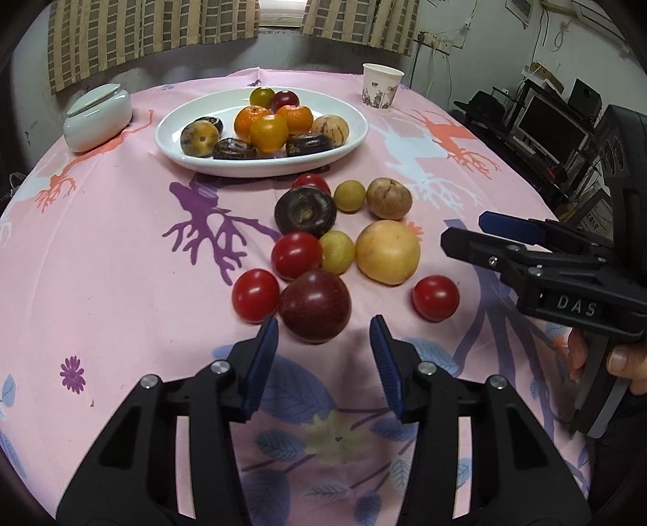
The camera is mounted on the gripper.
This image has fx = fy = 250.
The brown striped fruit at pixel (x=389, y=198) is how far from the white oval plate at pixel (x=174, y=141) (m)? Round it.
Roughly 0.24 m.
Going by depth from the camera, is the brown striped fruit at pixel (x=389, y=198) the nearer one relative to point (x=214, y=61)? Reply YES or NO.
YES
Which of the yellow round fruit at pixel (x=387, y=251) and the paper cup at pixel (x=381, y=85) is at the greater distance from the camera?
My answer is the paper cup.
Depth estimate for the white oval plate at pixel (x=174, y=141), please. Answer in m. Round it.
It's roughly 0.23 m from the lens.
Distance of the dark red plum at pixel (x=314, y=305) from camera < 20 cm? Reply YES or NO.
YES
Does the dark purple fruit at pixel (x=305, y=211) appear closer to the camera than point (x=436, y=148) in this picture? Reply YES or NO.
YES
